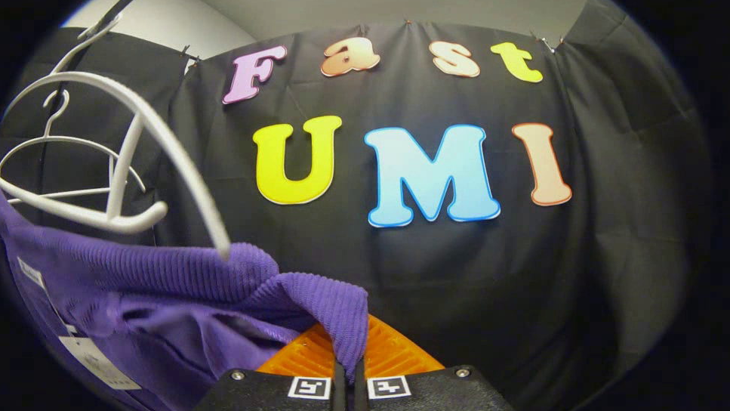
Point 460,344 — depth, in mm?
511 mm

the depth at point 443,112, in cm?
66.3 cm

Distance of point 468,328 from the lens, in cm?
51.9 cm

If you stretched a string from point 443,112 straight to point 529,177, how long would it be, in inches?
13.4 in

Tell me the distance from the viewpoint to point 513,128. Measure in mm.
619 mm

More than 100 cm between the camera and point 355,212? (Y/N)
N

